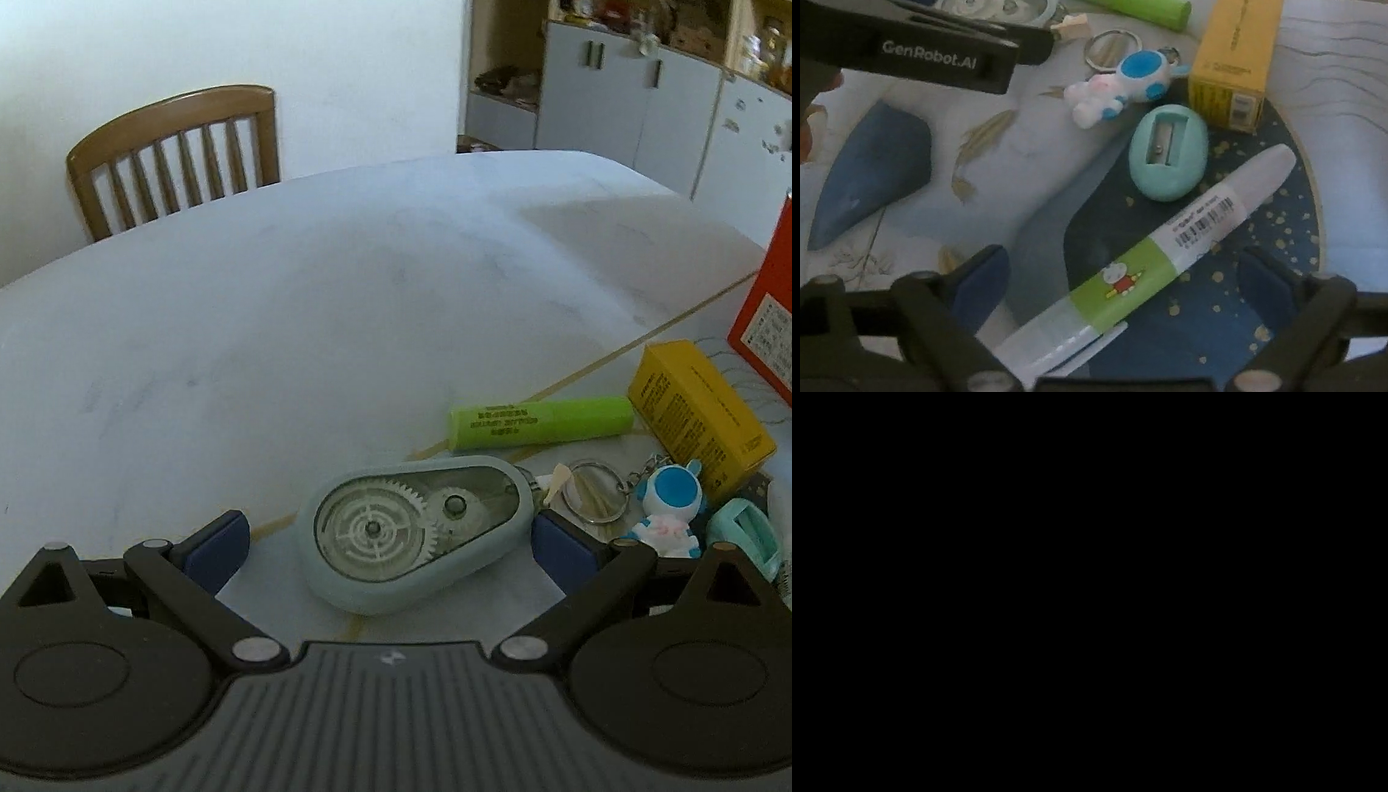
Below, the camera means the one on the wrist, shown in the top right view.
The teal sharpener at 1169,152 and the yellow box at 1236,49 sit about 51 millimeters from each other.
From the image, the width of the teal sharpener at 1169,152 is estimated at 31 millimeters.
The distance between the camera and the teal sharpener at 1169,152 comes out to 173 millimeters.
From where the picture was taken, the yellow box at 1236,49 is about 178 millimeters away.
